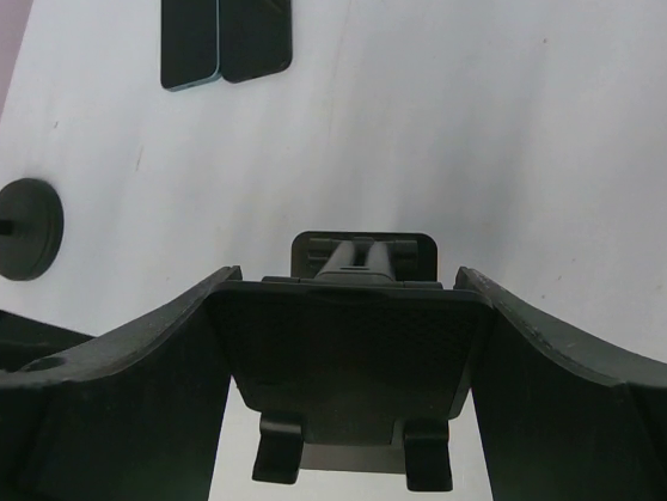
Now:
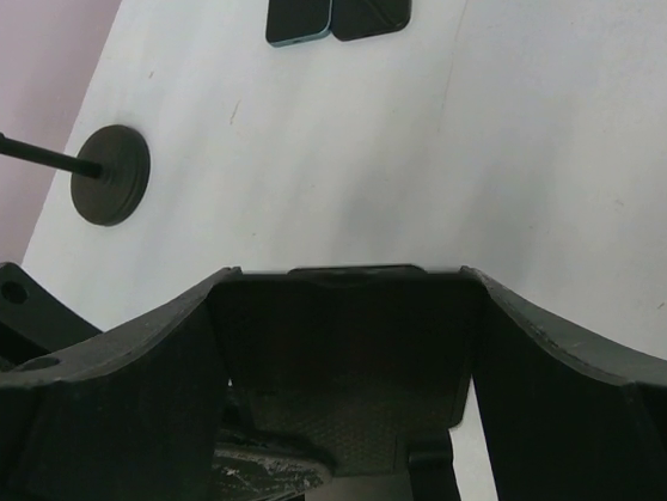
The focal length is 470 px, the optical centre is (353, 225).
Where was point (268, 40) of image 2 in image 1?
[164, 85]
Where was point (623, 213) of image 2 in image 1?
[489, 230]
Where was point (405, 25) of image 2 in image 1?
[288, 65]
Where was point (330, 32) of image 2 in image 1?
[220, 75]
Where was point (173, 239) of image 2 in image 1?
[93, 288]
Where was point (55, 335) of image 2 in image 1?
moved
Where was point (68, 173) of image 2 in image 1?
out of view
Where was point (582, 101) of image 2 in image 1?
[447, 129]
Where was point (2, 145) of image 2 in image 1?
out of view
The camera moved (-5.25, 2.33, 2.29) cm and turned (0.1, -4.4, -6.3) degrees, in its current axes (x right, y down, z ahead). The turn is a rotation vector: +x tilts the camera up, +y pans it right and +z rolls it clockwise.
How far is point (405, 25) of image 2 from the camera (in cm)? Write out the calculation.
In image 1: (288, 65)
Lens distortion: small
With the camera's turn undone = (288, 65) rotated by (-0.1, 4.4, 6.3) degrees = (342, 63)
Parallax in x = 342 − 405 = -63 px
Pixels from centre = 342 − 353 = -11 px
Depth = (focal length × move right − pixels from centre × move ahead) / parallax = (470 × (-5.25) − (-11) × 2.29) / (-63) = (-2467.5 − (-25.19)) / (-63) = -2442.31 / (-63) = 38.8 cm
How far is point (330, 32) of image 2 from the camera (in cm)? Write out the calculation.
In image 1: (220, 75)
Lens distortion: small
With the camera's turn undone = (220, 75) rotated by (-0.1, 4.4, 6.3) degrees = (275, 67)
Parallax in x = 275 − 330 = -55 px
Pixels from centre = 275 − 353 = -78 px
Depth = (focal length × move right − pixels from centre × move ahead) / parallax = (470 × (-5.25) − (-78) × 2.29) / (-55) = (-2467.5 − (-178.62)) / (-55) = -2288.88 / (-55) = 41.6 cm
